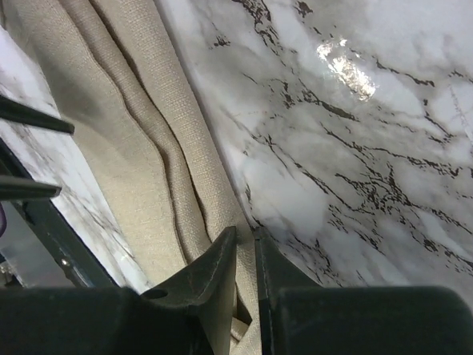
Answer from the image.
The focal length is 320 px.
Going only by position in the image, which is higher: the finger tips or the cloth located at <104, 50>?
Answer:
the cloth located at <104, 50>
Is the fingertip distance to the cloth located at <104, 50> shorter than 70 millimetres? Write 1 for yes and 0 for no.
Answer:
0
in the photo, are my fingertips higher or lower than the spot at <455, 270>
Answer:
higher
